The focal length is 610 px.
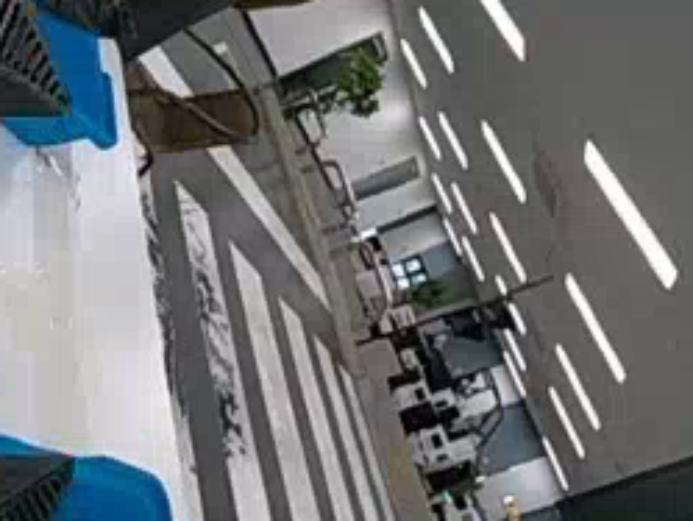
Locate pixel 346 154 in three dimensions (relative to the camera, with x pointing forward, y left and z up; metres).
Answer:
(8.089, 0.017, 1.395)

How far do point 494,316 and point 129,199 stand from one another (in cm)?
705.1

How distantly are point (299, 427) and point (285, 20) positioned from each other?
5709 millimetres

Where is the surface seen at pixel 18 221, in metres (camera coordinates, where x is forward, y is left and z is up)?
(0.485, 0.276, 0.033)

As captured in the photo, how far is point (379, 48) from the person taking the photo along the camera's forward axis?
776.4cm

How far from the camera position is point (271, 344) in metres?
4.09

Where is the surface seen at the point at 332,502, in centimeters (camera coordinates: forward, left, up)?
(401.1, 9.7, -163.1)

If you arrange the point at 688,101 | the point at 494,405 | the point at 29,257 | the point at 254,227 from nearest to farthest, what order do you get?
the point at 29,257, the point at 688,101, the point at 254,227, the point at 494,405

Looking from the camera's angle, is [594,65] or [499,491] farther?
[499,491]

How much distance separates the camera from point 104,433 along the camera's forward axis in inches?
19.12

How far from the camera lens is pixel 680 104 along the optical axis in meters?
3.49

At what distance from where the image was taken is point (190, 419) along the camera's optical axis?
2.44 m

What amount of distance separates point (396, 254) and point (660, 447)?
3798mm

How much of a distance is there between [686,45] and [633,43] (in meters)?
0.51

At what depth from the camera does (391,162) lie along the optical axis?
8.13 m

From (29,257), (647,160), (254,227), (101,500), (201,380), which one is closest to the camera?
(101,500)

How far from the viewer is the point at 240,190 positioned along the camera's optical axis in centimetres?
509.6

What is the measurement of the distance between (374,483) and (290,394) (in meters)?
2.17

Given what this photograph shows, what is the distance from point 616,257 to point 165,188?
3.80 m

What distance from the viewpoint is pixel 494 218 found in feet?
25.62

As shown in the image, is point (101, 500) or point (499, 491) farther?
point (499, 491)

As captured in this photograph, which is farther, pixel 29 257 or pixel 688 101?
pixel 688 101

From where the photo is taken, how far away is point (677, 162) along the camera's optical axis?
3750mm
